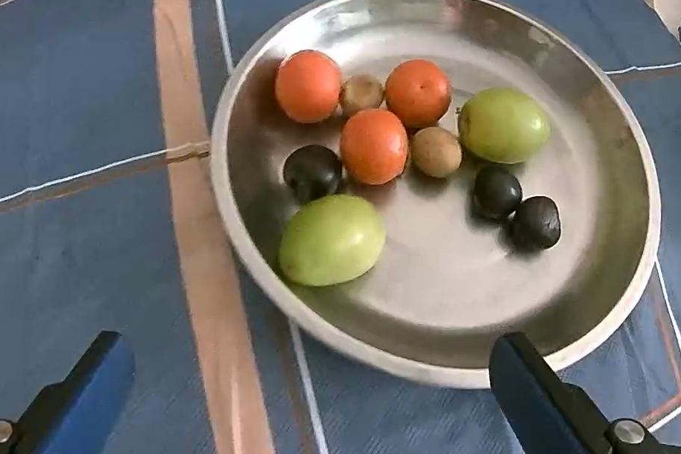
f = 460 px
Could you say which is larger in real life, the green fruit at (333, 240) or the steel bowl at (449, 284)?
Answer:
The steel bowl.
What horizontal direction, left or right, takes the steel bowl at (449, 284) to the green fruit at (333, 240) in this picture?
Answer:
Left.
